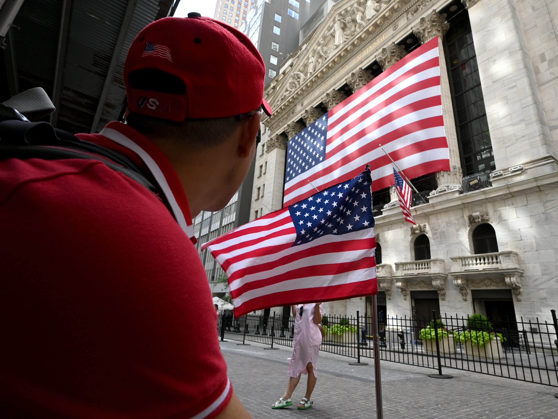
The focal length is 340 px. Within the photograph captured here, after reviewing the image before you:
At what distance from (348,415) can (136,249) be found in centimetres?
615

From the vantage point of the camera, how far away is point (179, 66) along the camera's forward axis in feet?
3.36

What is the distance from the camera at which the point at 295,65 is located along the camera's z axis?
40781mm

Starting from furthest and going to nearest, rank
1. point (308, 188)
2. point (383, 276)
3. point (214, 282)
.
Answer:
point (214, 282) → point (383, 276) → point (308, 188)

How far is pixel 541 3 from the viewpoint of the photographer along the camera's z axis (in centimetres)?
2058

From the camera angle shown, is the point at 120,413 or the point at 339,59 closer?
the point at 120,413

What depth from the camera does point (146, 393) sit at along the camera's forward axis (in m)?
0.50

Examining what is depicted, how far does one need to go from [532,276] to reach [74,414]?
2078 cm

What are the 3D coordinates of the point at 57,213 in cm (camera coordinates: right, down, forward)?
(-34, 1, 51)

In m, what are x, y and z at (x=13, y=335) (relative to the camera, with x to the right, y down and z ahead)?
(-0.37, 0.18, 0.47)

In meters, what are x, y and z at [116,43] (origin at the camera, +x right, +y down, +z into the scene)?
(-3.28, -3.34, 6.78)

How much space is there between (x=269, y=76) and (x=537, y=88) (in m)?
51.5

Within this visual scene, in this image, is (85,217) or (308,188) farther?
(308,188)

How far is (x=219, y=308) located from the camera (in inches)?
986

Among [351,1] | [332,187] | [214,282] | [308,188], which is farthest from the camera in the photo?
[214,282]

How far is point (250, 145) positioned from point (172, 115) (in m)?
0.33

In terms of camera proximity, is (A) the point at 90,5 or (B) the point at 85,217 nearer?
(B) the point at 85,217

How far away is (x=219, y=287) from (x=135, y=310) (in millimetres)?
51643

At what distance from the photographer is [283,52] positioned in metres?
68.6

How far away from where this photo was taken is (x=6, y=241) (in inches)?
19.3

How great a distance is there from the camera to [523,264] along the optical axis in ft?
56.1

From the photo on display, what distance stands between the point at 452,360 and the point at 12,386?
15323 mm

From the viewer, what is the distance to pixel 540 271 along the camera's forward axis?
53.9 feet
